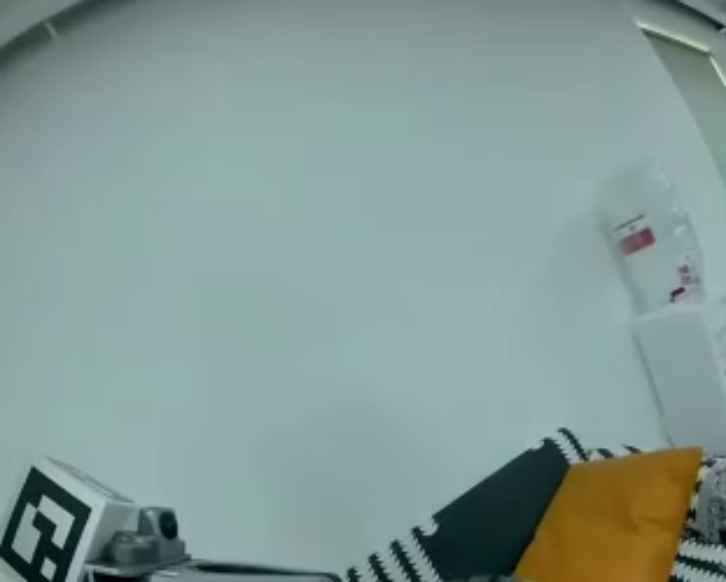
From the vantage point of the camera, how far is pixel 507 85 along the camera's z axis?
1260 millimetres

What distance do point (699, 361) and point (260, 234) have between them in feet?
4.330

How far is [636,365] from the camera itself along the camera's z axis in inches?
37.93

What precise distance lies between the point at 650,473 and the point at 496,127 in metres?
1.176

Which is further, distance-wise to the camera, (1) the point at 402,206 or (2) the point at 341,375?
(1) the point at 402,206

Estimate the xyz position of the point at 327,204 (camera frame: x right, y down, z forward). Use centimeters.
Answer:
(-9.8, -23.3, 103.0)

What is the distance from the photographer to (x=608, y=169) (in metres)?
1.206

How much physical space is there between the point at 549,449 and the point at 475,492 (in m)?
0.257

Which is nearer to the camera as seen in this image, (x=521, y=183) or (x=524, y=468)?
(x=524, y=468)

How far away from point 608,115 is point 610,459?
4.753ft

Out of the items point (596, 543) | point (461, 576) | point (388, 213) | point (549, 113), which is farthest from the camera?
point (549, 113)

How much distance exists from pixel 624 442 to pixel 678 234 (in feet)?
2.360

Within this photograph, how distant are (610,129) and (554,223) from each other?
64.1 centimetres

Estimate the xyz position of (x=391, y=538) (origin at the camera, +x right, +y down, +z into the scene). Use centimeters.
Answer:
(3.3, 61.9, 76.8)

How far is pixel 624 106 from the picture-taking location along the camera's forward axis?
135.0 cm

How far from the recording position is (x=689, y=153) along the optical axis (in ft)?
4.441

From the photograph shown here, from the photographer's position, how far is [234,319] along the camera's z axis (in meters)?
0.922

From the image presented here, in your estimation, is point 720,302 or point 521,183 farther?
point 521,183

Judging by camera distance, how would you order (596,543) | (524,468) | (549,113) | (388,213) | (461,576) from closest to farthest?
1. (596,543)
2. (461,576)
3. (524,468)
4. (388,213)
5. (549,113)

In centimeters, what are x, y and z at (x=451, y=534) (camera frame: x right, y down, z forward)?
(18.9, 60.1, 72.9)

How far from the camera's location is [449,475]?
828 millimetres

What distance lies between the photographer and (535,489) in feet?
2.486

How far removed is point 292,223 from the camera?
1005 mm
